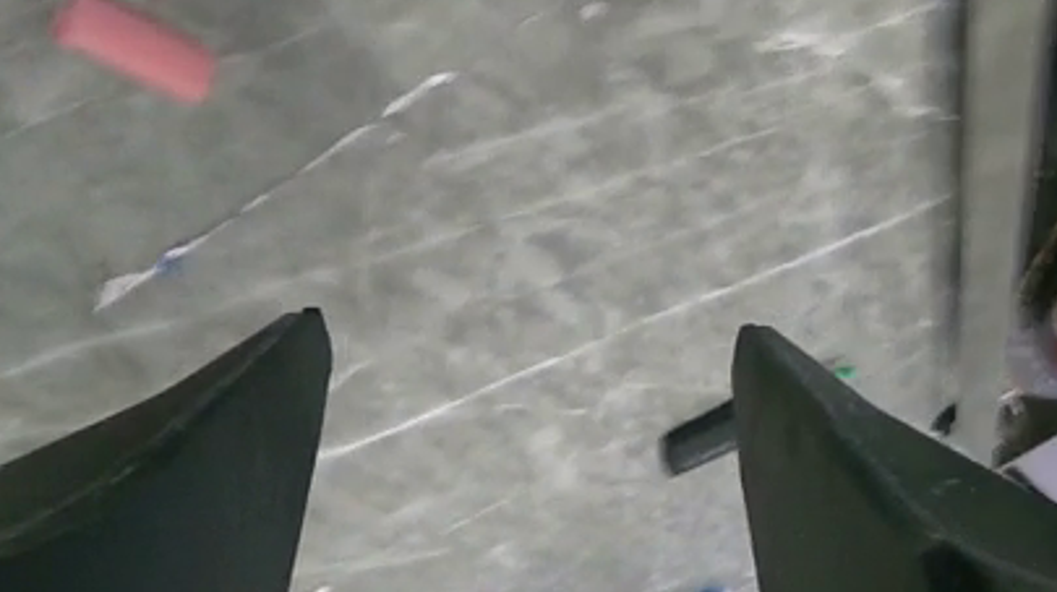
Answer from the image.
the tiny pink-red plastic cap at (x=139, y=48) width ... 0.014 m
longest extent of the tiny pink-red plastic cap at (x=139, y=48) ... 0.035 m
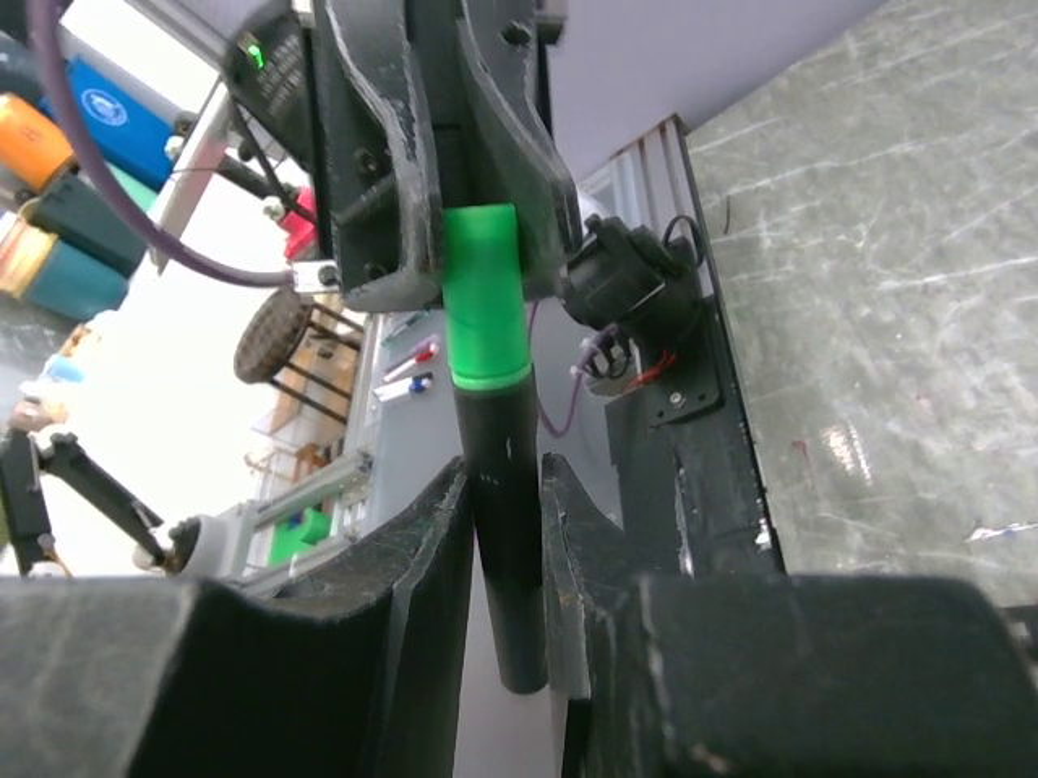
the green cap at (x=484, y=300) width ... 0.013 m
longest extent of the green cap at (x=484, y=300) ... 0.032 m
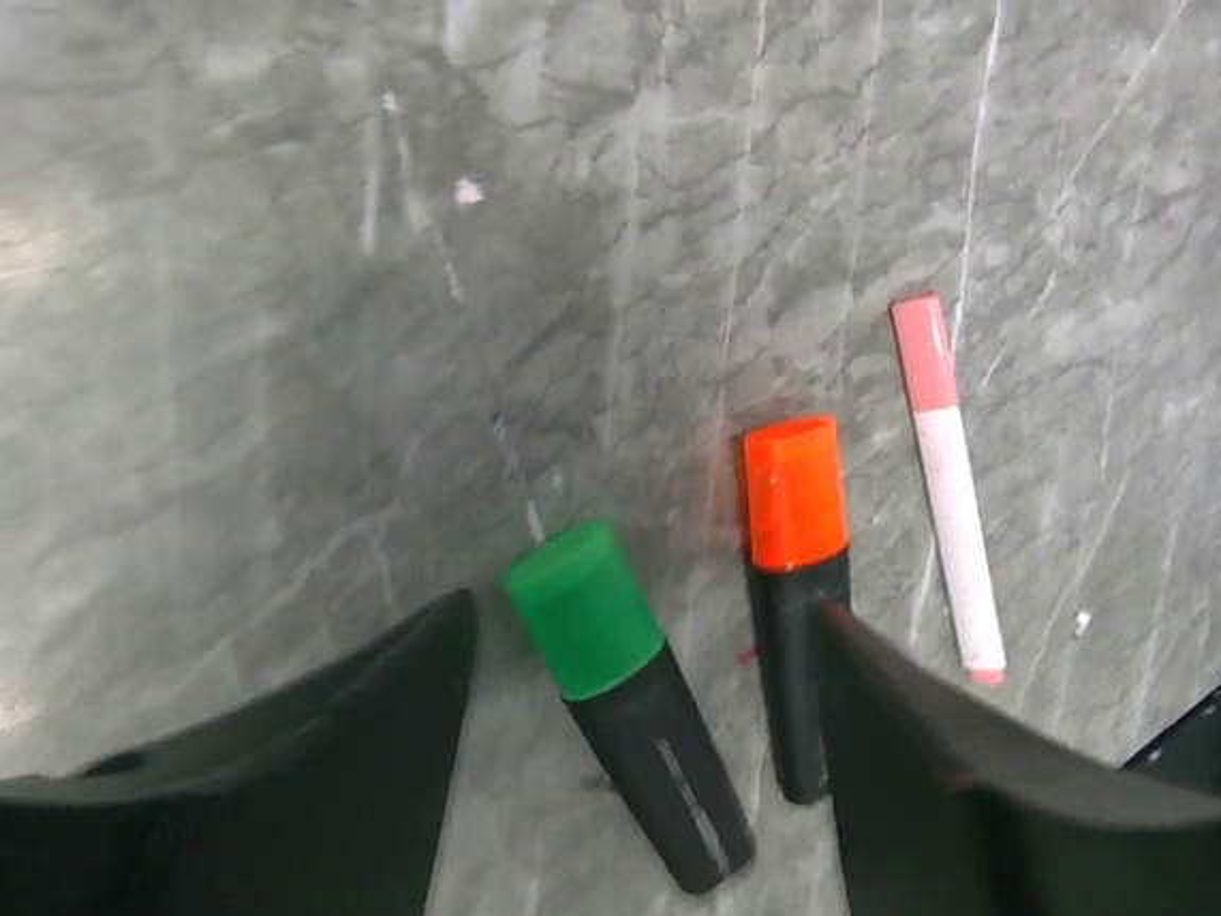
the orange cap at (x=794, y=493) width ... 0.024 m
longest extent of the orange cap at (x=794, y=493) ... 0.036 m
